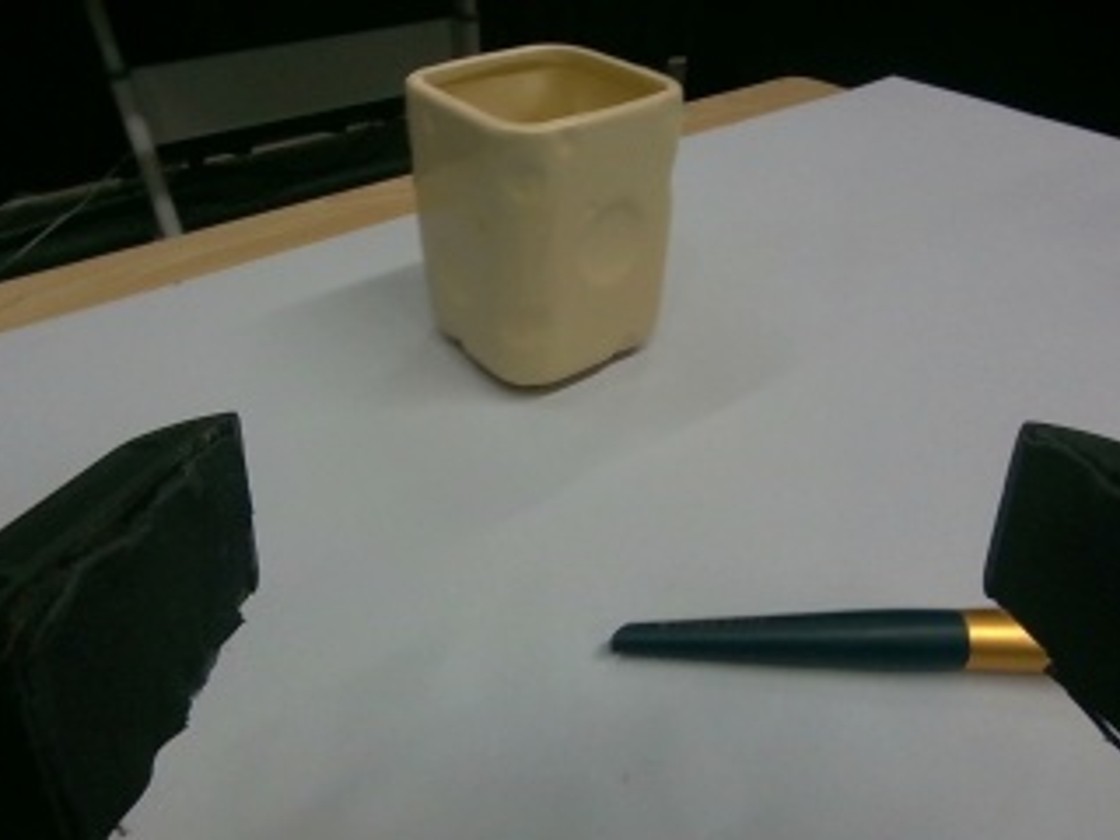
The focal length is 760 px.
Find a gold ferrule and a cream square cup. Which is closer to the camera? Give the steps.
Gold ferrule: pixel (1006, 649), depth ≈ 20.9 cm
Cream square cup: pixel (530, 274), depth ≈ 27.4 cm
Comparison: 20.9 < 27.4
Closer to the camera: gold ferrule
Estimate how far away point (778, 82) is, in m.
0.701
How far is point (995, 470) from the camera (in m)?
0.284
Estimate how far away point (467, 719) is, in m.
0.209
